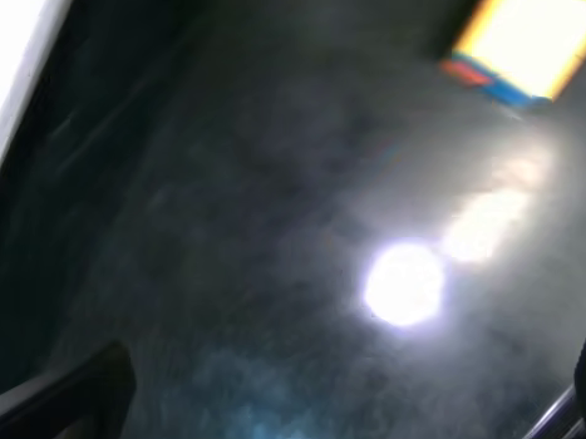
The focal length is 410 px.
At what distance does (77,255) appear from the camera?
320 millimetres

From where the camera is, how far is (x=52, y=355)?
0.340 m

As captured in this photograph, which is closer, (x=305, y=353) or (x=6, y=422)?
(x=6, y=422)

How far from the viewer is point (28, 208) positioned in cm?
31.9

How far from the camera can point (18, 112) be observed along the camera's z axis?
0.792 ft

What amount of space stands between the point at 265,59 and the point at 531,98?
0.532 ft

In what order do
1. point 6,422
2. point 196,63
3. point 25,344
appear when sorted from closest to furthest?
point 6,422
point 196,63
point 25,344

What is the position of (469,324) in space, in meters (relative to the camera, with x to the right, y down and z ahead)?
(0.125, 0.074, 0.278)

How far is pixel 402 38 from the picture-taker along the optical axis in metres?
0.254

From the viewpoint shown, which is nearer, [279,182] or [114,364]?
[114,364]

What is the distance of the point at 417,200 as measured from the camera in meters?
0.270

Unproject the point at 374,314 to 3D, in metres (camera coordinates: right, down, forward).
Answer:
(0.059, 0.068, 0.289)

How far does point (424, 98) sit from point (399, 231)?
0.088 meters

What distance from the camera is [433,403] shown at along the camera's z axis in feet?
0.963

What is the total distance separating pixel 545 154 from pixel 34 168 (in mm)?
352

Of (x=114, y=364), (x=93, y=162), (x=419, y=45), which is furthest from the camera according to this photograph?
(x=93, y=162)

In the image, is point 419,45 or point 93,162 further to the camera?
point 93,162

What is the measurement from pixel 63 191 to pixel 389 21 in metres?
0.255

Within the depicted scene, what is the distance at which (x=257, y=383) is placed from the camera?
1.036 ft

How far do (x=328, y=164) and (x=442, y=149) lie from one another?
0.248 feet

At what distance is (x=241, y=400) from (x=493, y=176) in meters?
0.249

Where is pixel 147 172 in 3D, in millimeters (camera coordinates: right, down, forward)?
(-101, -33, 299)

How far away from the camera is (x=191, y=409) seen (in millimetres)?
330
